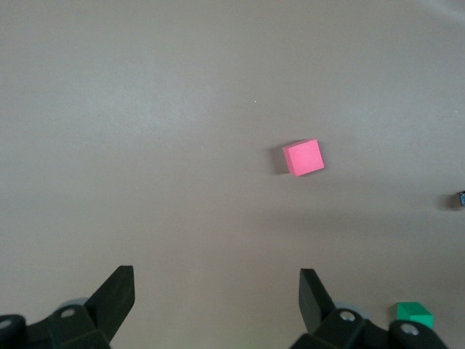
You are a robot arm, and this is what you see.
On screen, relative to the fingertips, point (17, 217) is higher.
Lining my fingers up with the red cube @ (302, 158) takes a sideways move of 0.143m right.
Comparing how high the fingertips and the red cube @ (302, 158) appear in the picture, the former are lower.
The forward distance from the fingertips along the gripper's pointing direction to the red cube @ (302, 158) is 0.398m.
